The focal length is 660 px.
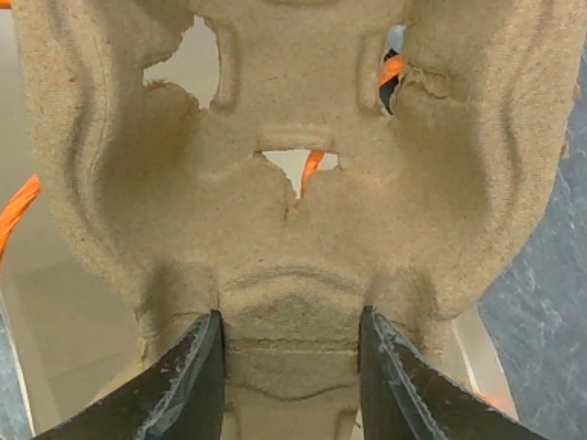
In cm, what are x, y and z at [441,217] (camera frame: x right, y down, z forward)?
(3.4, 0.0, 15.0)

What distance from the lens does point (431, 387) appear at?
9.7cm

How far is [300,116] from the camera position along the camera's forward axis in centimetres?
16.7

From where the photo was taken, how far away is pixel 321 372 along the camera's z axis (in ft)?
0.50

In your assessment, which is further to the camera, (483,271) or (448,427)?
(483,271)

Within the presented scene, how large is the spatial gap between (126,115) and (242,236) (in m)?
0.04

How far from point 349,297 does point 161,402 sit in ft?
0.21

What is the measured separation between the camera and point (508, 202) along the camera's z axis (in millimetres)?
137

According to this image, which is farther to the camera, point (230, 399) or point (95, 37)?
point (230, 399)

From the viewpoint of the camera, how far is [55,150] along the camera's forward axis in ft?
0.42

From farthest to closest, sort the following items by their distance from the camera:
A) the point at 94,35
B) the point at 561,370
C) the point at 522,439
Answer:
the point at 561,370
the point at 94,35
the point at 522,439

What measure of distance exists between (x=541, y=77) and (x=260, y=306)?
2.89 inches

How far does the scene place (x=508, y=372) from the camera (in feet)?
1.64

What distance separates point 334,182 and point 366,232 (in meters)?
0.02

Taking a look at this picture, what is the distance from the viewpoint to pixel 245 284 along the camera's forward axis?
14.5 centimetres

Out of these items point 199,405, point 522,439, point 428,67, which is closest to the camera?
point 522,439

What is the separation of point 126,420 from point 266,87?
0.329ft

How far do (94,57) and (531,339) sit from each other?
468 millimetres

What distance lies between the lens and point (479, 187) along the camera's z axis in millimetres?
140

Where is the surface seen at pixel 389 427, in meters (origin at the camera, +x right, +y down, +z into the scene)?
(0.014, 0.030, 0.095)

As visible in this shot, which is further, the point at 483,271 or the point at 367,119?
the point at 367,119

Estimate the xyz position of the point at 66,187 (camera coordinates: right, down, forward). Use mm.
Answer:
(-45, -6, 132)

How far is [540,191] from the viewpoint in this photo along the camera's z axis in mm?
134
